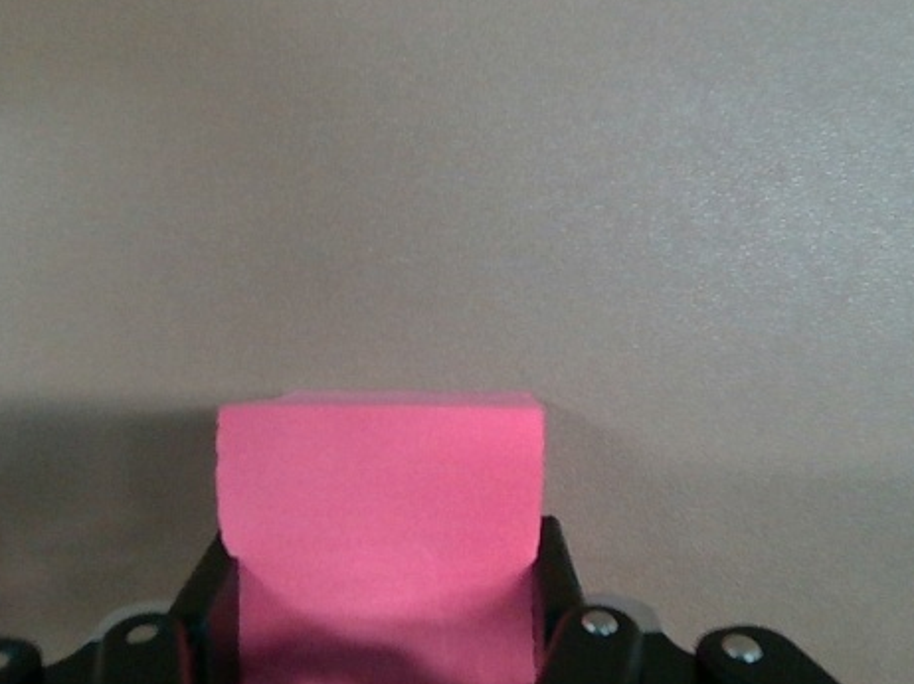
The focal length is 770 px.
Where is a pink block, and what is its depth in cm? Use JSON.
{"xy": [378, 516], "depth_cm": 13.2}
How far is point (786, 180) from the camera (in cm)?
19.4
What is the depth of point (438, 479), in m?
0.132
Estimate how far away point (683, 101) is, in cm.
19.7
